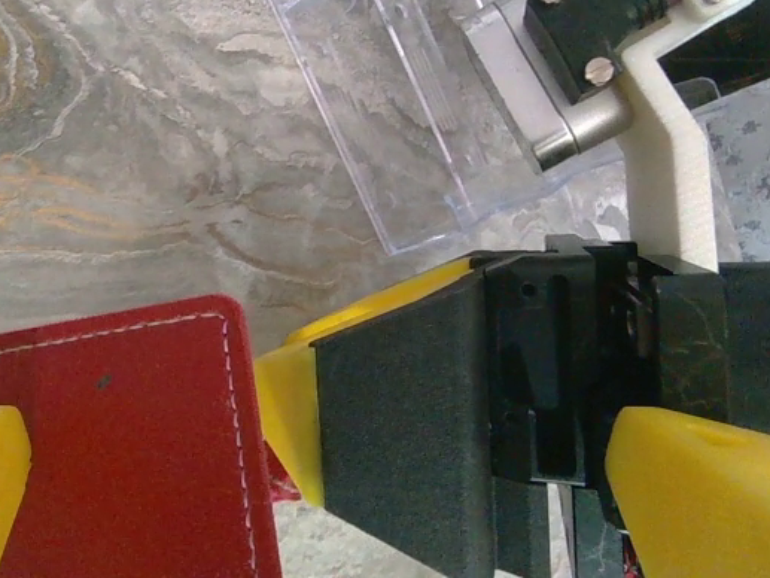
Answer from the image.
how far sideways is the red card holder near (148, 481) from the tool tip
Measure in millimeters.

30 mm to the left to line up with the red card holder near (148, 481).

